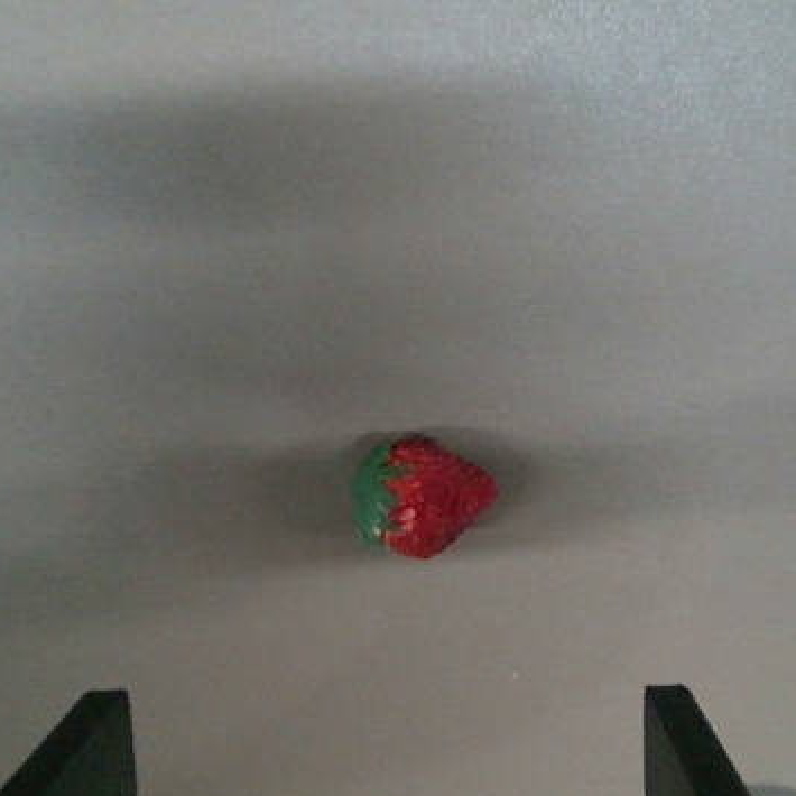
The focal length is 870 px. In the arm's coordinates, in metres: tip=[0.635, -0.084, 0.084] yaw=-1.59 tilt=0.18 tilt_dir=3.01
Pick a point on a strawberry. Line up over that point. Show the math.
Strawberry: pixel (420, 494)
Going straight down, the gripper lands at: (408, 535)
Gap right in the picture ≈ 0.003 m
Gap up in the picture ≈ 0.011 m
Picture right, in the arm's axes = (cos(yaw), sin(yaw)) = (cos(-1.59), sin(-1.59)) = (-0.019, -1.000)
Picture up, in the arm's axes = (-sin(yaw), cos(yaw)) = (1.000, -0.019)
Move = gap right × picture right + gap up × picture up = 0.003 × (-0.019, -1.000) + 0.011 × (1.000, -0.019) = (0.011, -0.003) m
New position = tip + move = (0.635, -0.084) + (0.011, -0.003) = (0.646, -0.087) m
Length of the move = √(0.011² + (-0.003)²) = 0.011 m
Lined up to begin with (within 0.02 m)? 0.011 < 0.02, so yes
